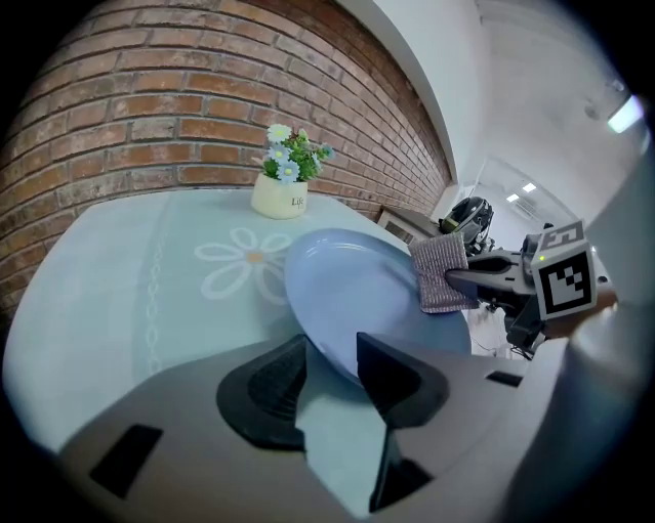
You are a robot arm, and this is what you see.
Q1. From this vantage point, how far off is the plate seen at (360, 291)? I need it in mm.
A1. 165mm

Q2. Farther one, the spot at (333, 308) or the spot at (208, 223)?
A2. the spot at (208, 223)

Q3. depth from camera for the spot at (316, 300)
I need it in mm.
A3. 143mm

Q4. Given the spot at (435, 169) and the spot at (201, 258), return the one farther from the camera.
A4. the spot at (435, 169)

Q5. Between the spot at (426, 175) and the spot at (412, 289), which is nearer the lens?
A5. the spot at (412, 289)

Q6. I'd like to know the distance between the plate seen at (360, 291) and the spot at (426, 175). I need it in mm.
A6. 1576mm

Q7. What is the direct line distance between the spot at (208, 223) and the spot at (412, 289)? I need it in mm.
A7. 340mm

